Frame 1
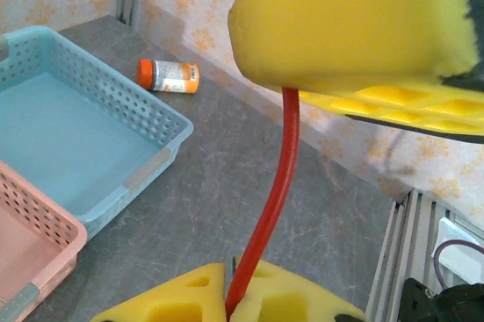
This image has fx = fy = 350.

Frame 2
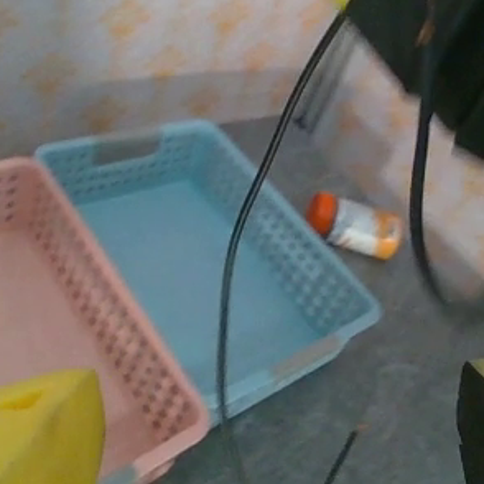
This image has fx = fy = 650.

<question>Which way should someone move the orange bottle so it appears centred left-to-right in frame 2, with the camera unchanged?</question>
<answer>Left.</answer>
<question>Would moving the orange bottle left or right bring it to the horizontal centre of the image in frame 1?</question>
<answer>Right.</answer>
